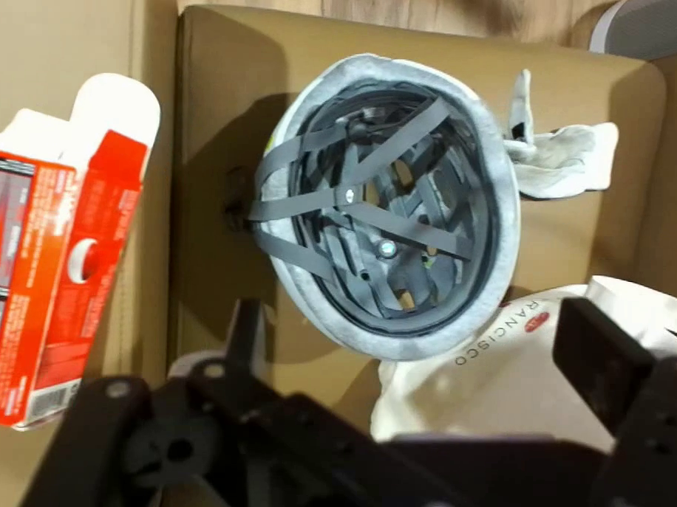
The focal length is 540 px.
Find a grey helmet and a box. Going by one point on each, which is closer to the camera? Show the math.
Grey helmet: pixel (401, 257), depth ≈ 50.8 cm
Box: pixel (57, 192), depth ≈ 25.1 cm
Comparison: 25.1 < 50.8
Closer to the camera: box
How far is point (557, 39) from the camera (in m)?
1.078
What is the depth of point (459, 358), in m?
0.543
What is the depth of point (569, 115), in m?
0.592
